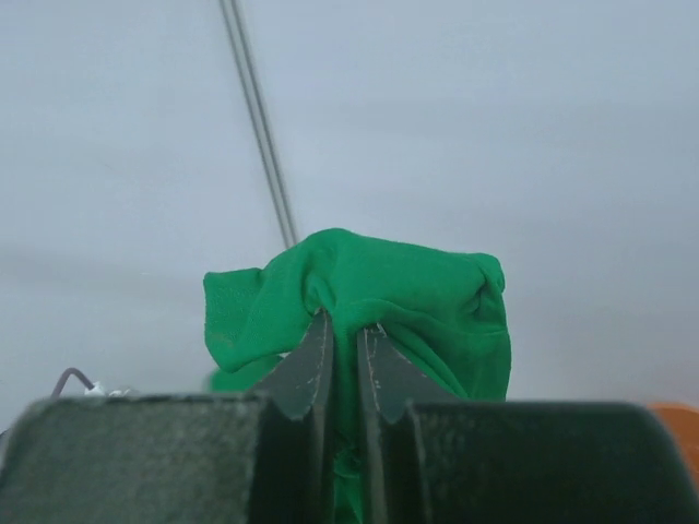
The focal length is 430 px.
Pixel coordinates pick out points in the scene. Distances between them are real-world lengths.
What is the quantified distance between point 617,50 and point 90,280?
810 mm

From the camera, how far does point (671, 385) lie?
56.7cm

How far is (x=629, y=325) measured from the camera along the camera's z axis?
1.839 ft

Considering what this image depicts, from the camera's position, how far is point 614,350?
1.944 feet

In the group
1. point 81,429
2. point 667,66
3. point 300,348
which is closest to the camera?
point 81,429

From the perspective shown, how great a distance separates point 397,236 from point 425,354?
61.2cm

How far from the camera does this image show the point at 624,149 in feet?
1.53

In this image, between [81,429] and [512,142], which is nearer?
[81,429]

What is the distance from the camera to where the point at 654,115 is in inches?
17.04

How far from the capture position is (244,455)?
0.109ft

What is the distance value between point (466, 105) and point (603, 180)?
190 mm

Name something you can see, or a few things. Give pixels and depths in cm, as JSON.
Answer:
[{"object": "green cloth", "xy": [360, 300], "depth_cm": 12.6}]

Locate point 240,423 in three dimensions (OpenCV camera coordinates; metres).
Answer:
(-0.009, 0.013, 0.033)

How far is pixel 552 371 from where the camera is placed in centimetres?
67.7

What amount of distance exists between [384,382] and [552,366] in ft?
2.23

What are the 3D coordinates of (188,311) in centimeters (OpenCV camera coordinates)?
(-34.5, 9.9, 85.9)

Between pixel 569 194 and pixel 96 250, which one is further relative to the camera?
pixel 96 250

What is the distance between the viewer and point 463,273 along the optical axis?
0.14 meters
